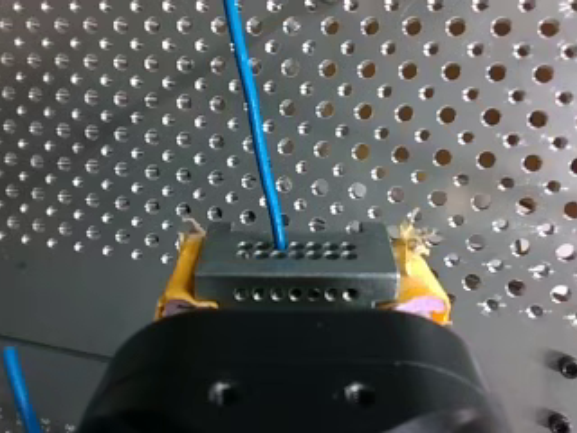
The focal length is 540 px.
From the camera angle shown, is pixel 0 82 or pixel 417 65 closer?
pixel 417 65

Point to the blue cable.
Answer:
[258,116]

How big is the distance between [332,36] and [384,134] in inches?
2.16

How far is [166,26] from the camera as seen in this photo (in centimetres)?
29.7

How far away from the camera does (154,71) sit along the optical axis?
0.992 feet

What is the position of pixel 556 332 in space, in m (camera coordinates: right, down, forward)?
(0.128, 0.056, 0.257)

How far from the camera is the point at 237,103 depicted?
29.0cm

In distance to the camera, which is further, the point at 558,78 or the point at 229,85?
the point at 229,85

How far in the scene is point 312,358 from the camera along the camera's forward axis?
0.078 m

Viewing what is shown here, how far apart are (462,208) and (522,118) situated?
4.9 centimetres

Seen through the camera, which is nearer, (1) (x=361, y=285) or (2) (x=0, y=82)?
(1) (x=361, y=285)

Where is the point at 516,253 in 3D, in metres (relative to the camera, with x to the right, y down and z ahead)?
(0.109, 0.018, 0.258)

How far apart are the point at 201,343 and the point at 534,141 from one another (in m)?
0.217

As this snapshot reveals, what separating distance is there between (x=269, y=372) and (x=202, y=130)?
0.778 ft

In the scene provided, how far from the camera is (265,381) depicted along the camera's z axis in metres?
0.074

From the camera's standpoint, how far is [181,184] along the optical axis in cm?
30.7

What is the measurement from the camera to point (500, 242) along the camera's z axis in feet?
0.851

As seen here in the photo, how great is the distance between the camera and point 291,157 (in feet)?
0.936

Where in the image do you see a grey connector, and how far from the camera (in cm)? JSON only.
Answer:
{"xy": [293, 267], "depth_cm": 11.4}
